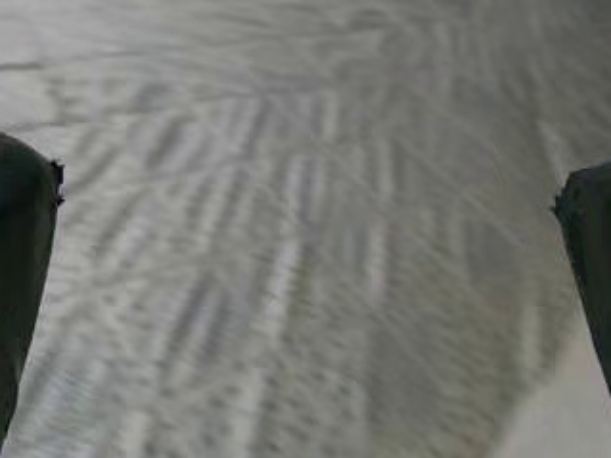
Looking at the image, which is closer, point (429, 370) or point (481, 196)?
point (429, 370)

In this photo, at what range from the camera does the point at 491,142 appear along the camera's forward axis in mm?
882

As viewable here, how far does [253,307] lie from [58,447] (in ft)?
0.600

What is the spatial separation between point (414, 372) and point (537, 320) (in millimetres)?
146

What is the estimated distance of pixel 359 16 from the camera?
1.023 meters

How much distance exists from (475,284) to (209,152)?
268 mm

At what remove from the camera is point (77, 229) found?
616 mm

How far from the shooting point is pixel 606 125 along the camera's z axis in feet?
3.218

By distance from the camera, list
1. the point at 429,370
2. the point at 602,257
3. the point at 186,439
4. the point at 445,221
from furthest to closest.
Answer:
the point at 445,221, the point at 429,370, the point at 186,439, the point at 602,257

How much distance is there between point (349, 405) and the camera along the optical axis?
570mm

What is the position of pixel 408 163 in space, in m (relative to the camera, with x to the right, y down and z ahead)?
(0.104, -0.068, 0.806)

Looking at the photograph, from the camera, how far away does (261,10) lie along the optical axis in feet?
3.169

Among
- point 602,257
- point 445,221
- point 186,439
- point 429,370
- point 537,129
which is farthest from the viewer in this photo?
point 537,129

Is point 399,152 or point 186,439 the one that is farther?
point 399,152

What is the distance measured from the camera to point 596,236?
0.328 feet

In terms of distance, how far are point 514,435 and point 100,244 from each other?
330 mm

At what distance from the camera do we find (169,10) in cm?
90.7

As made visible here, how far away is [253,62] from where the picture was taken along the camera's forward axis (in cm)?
86.9

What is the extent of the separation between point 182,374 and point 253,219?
6.95 inches

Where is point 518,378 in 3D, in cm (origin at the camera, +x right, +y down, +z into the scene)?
(16.4, 11.5, 63.8)

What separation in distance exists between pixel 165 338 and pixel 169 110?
282 millimetres

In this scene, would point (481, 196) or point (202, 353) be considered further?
point (481, 196)

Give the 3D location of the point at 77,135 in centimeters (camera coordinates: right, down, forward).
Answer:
(-21.0, -8.6, 69.7)
